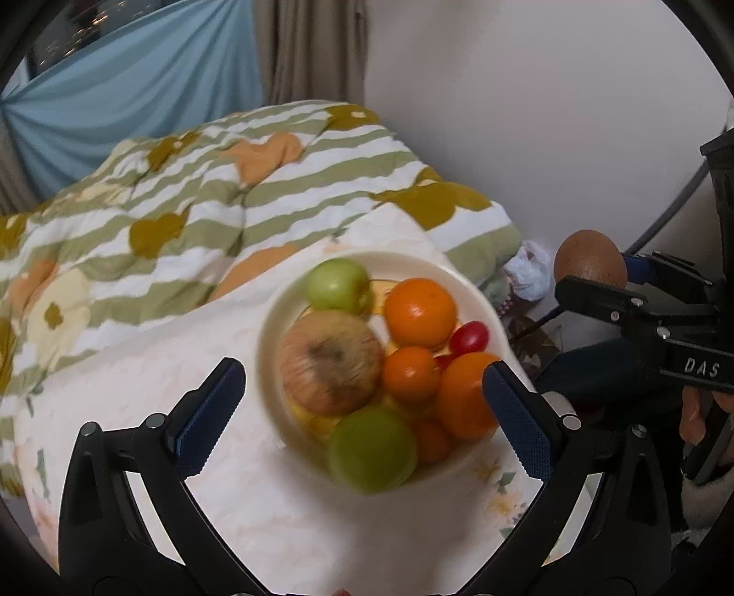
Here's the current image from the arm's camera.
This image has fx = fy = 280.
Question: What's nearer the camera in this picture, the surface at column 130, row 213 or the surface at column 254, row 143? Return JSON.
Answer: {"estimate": "surface at column 130, row 213"}

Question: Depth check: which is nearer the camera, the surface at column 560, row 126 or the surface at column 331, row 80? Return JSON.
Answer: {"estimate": "surface at column 560, row 126"}

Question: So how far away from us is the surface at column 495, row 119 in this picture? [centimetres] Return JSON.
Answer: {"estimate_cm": 59.9}

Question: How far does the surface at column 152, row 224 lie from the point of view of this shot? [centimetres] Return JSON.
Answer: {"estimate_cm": 48.8}

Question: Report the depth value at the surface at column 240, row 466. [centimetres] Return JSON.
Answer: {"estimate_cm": 16.7}

